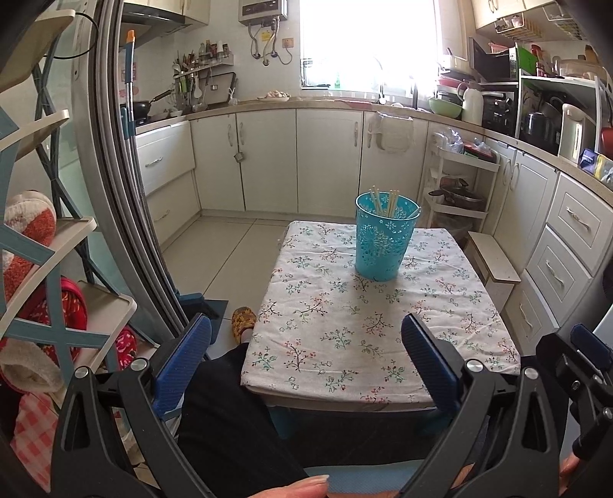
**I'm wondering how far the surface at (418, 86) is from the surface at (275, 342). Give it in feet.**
6.4 ft

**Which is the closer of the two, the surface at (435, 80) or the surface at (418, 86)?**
The surface at (435, 80)

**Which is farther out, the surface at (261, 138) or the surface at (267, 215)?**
The surface at (267, 215)

